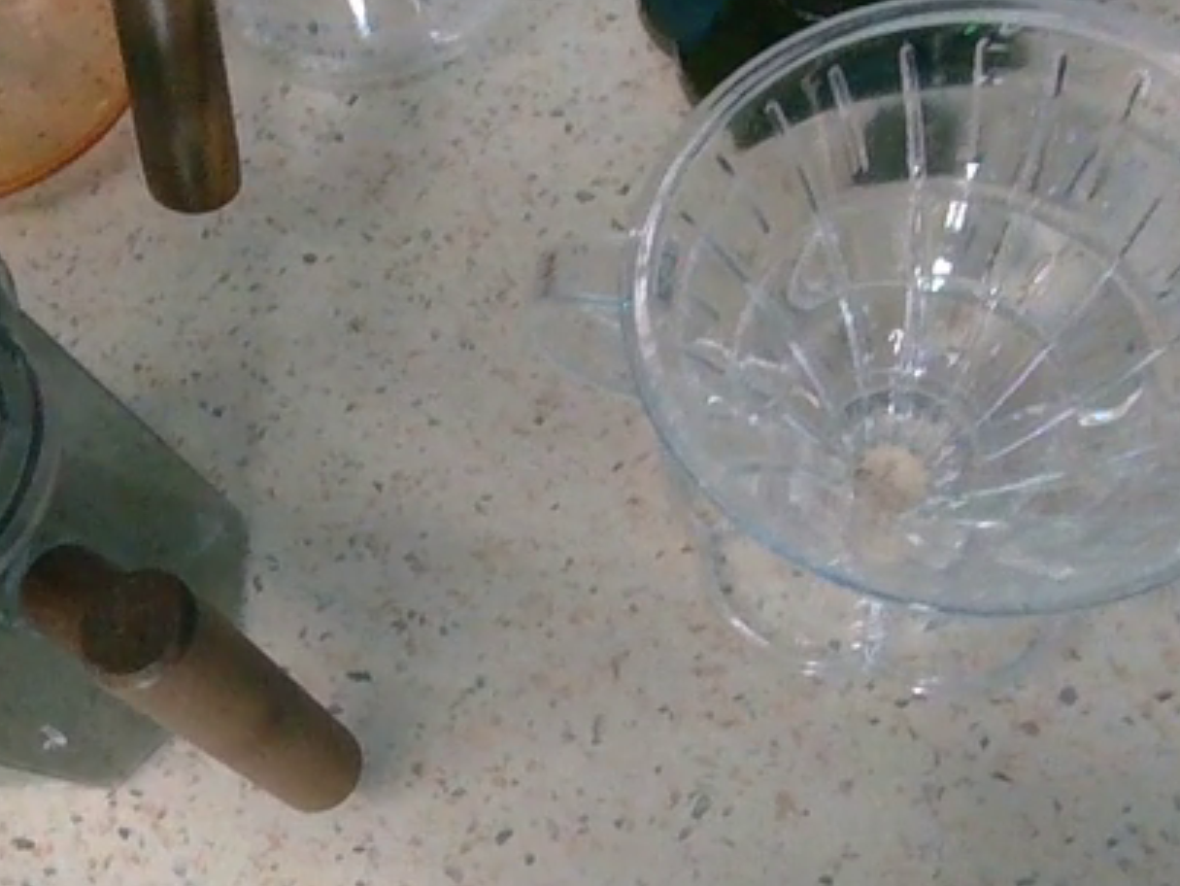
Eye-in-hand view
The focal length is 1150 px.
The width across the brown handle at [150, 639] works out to 18 millimeters.
